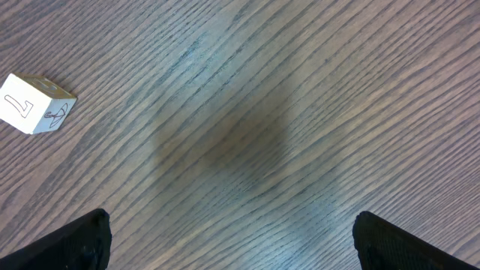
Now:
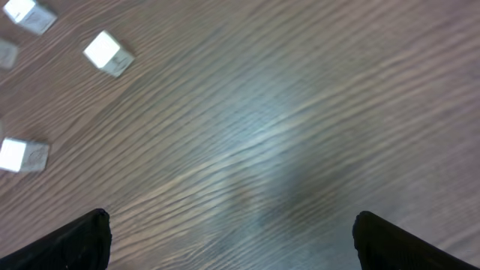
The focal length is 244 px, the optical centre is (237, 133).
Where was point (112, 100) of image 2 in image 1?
[59, 163]
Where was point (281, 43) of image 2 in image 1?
[283, 58]
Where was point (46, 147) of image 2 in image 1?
out of view
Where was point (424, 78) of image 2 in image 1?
[443, 88]
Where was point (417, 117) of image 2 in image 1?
[435, 132]
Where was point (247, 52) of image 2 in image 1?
[240, 74]
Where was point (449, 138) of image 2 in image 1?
[464, 149]
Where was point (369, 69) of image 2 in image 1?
[387, 83]
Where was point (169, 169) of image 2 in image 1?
[168, 235]
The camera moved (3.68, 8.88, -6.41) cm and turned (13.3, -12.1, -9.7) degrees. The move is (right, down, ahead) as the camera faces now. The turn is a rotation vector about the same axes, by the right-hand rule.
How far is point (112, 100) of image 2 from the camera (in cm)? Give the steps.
Same point in image 1: (59, 163)
Lens distortion: small
Without the rotation = (59, 163) rotated by (-13.3, 12.1, 9.7) degrees = (116, 191)
Shift in y = 191 - 100 = 91 px
Pixels from centre = 191 - 133 = 58 px
Depth = (focal length × move down - pixels from centre × move ahead) / shift = (244 × 8.88 - 58 × (-6.41)) / 91 = (2166.72 - (-371.78)) / 91 = 2538.5 / 91 = 27.9 cm
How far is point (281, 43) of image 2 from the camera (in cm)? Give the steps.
Same point in image 1: (283, 58)
Lens distortion: small
Without the rotation = (283, 58) rotated by (-13.3, 12.1, 9.7) degrees = (344, 127)
Shift in y = 127 - 43 = 84 px
Pixels from centre = 127 - 133 = -6 px
Depth = (focal length × move down - pixels from centre × move ahead) / shift = (244 × 8.88 - (-6) × (-6.41)) / 84 = (2166.72 - 38.46) / 84 = 2128.26 / 84 = 25.3 cm
